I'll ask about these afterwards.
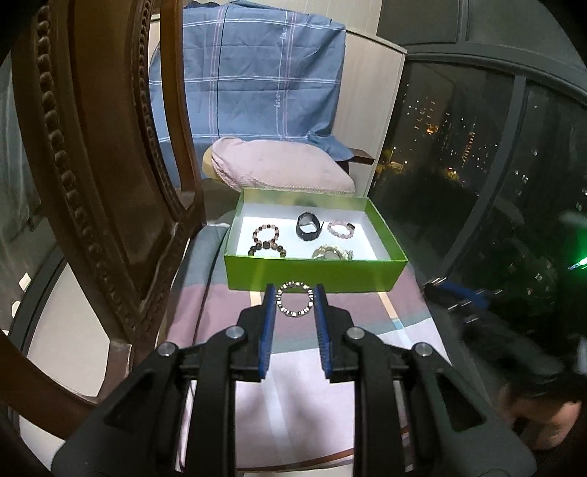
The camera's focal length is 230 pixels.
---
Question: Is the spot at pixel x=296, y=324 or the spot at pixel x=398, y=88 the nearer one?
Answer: spot at pixel x=296, y=324

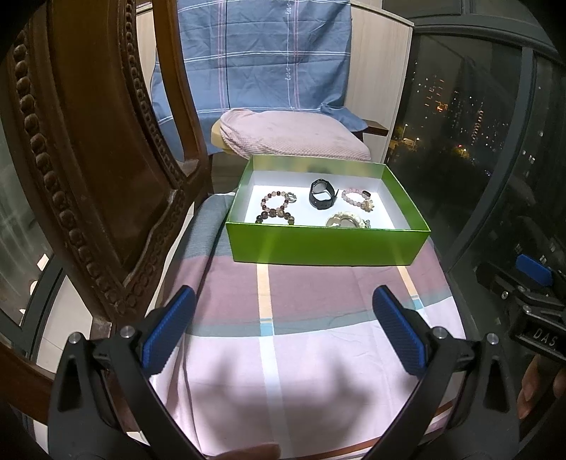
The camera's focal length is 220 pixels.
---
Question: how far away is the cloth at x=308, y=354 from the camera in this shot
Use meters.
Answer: 0.201

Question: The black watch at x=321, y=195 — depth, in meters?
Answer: 0.418

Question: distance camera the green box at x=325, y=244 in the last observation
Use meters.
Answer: 0.263

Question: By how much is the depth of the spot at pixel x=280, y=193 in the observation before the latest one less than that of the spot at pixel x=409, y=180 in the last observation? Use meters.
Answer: 0.567

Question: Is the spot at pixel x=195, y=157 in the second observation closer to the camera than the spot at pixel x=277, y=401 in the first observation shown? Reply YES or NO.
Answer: NO

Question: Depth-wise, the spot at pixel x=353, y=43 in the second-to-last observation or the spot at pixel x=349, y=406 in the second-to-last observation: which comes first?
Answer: spot at pixel x=349, y=406 in the second-to-last observation

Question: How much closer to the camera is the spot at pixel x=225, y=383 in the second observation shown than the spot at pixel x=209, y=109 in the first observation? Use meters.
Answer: 0.671

